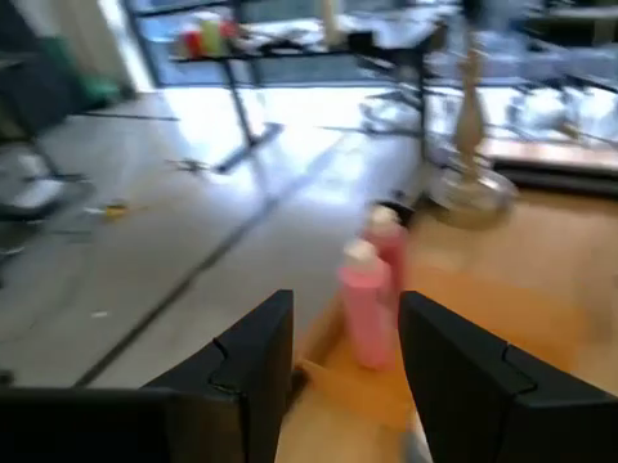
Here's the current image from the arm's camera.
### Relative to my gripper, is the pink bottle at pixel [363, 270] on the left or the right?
Right

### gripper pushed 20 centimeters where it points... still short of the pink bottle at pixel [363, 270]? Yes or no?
Yes

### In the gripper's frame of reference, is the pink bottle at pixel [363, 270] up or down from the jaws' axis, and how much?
Down by 11.7 centimeters

